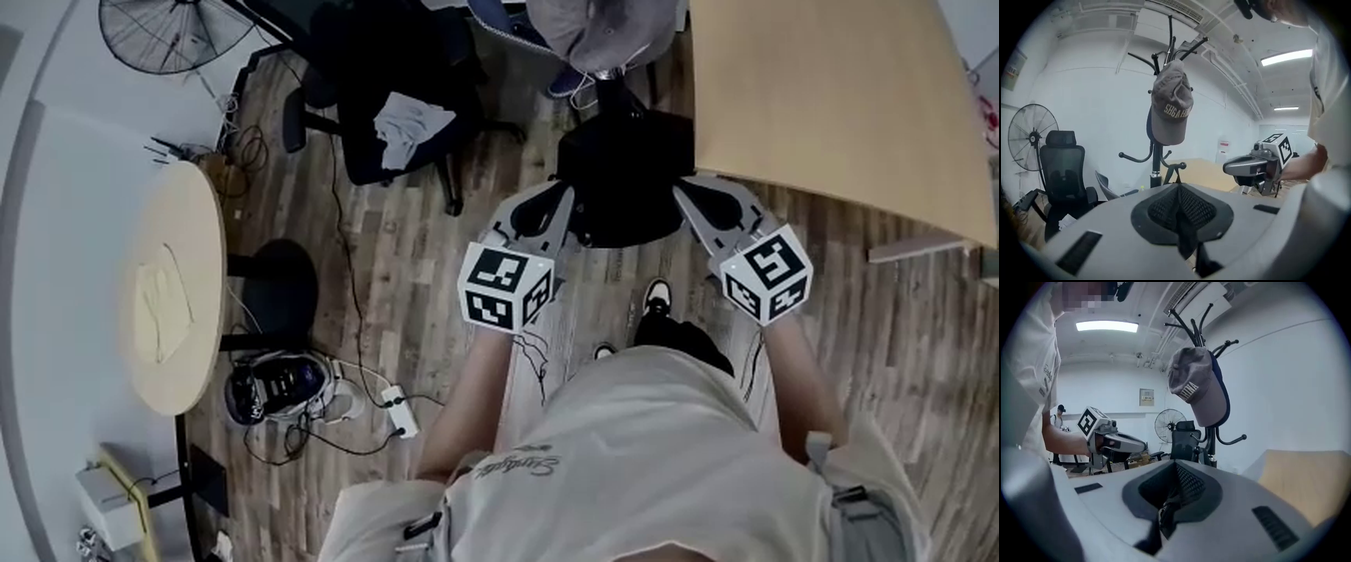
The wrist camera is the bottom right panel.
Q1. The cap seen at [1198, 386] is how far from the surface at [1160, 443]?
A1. Estimated: 266.0 centimeters.

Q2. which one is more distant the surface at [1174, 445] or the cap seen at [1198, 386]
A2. The surface at [1174, 445] is further.

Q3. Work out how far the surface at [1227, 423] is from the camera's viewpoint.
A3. Close to 110.5 centimeters.

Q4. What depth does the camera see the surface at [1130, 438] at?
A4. Close to 19.8 centimeters.

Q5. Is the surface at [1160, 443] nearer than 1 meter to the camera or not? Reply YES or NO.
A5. NO.

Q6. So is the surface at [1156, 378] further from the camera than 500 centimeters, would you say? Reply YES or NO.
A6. NO.

